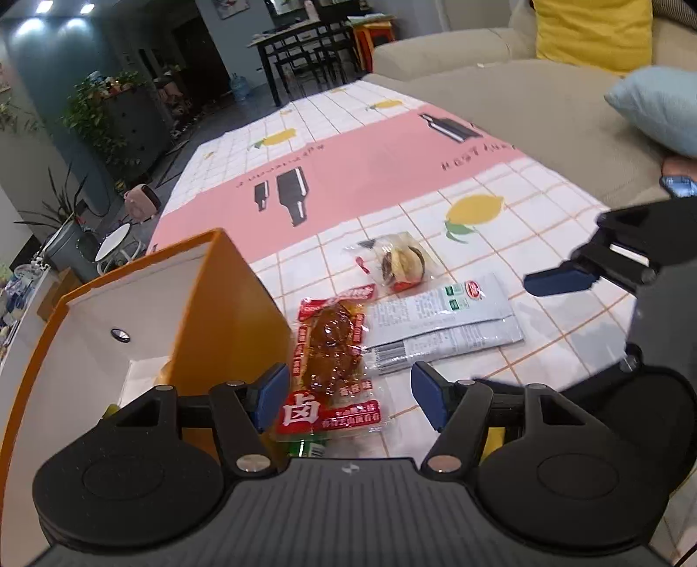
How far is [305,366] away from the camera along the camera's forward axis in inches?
8.56

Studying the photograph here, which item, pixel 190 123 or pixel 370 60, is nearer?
pixel 370 60

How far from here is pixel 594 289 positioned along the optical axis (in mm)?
205

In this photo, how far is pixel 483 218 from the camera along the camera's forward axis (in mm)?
294

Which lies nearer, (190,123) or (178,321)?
(178,321)

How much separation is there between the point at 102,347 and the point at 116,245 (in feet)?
4.274

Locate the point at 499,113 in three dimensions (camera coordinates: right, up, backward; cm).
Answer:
(25.9, 31.4, -45.8)

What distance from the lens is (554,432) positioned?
6.3cm

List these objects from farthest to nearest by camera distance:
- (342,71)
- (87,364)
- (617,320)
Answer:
(342,71) → (87,364) → (617,320)

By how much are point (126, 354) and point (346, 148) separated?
430 mm

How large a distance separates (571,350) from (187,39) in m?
6.085

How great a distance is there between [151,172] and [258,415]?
11.264ft

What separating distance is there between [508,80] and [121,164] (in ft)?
9.975

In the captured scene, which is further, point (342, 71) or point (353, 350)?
point (342, 71)

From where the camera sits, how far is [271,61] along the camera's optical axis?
2.934m

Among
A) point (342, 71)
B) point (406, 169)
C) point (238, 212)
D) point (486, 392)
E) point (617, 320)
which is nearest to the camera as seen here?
point (486, 392)

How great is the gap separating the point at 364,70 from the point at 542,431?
3.059 meters

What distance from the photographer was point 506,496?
4.7 centimetres

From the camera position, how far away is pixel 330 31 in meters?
2.509

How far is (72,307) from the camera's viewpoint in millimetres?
225

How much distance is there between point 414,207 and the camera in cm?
33.6

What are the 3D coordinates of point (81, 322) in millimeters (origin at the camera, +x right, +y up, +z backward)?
(-261, -28, -234)

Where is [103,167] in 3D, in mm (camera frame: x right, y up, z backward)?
(-2234, 1146, -2140)
